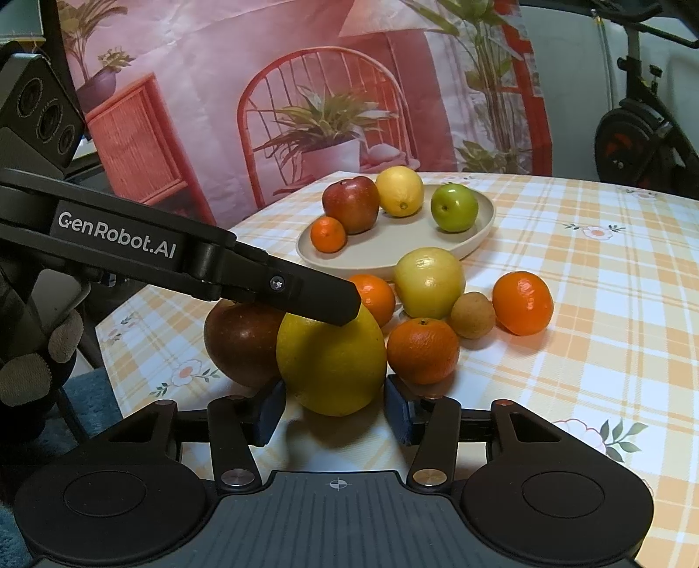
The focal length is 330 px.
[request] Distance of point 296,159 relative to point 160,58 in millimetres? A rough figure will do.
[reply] 424 millimetres
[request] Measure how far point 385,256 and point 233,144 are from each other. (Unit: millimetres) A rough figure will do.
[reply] 558 millimetres
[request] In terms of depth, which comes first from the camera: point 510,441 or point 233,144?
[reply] point 510,441
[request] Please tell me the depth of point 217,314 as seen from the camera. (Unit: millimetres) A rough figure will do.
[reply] 183 millimetres
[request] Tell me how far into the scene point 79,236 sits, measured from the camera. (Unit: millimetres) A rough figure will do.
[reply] 61 millimetres
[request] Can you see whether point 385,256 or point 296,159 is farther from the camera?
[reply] point 296,159
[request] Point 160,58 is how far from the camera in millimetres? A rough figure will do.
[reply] 495 millimetres
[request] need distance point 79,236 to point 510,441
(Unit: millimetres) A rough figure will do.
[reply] 117 millimetres
